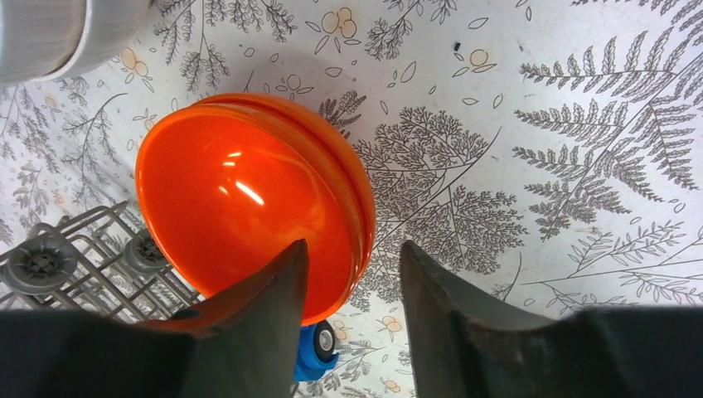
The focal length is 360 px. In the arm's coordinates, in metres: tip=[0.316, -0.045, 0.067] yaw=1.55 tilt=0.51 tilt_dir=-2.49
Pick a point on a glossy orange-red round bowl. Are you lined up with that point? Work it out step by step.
Glossy orange-red round bowl: at (252, 182)
Spot straight below the gripper: (353, 247)
Offset right in the picture ≈ -0.064 m
Offset up in the picture ≈ 0.010 m
Picture right, in the arm's axes = (cos(yaw), sin(yaw)) = (cos(1.55), sin(1.55)) = (0.021, 1.000)
Picture up, in the arm's axes = (-sin(yaw), cos(yaw)) = (-1.000, 0.021)
Move = offset right × picture right + offset up × picture up = -0.064 × (0.021, 1.000) + 0.010 × (-1.000, 0.021) = (-0.011, -0.064) m
New position = tip + move = (0.316, -0.045) + (-0.011, -0.064) = (0.305, -0.109) m
Length of the move = √((-0.011)² + (-0.064)²) = 0.065 m
Lined up (within 0.02 m)? 0.065 ≥ 0.02, so no
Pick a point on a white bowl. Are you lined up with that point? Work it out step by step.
White bowl: at (40, 22)
Spot straight below the gripper: (353, 247)
Offset right in the picture ≈ -0.109 m
Offset up in the picture ≈ 0.085 m
Picture right, in the arm's axes = (cos(yaw), sin(yaw)) = (cos(1.55), sin(1.55)) = (0.021, 1.000)
Picture up, in the arm's axes = (-sin(yaw), cos(yaw)) = (-1.000, 0.021)
Move = offset right × picture right + offset up × picture up = -0.109 × (0.021, 1.000) + 0.085 × (-1.000, 0.021) = (-0.087, -0.107) m
New position = tip + move = (0.316, -0.045) + (-0.087, -0.107) = (0.229, -0.152) m
Length of the move = √((-0.087)² + (-0.107)²) = 0.138 m
Lined up (within 0.02 m)? 0.138 ≥ 0.02, so no
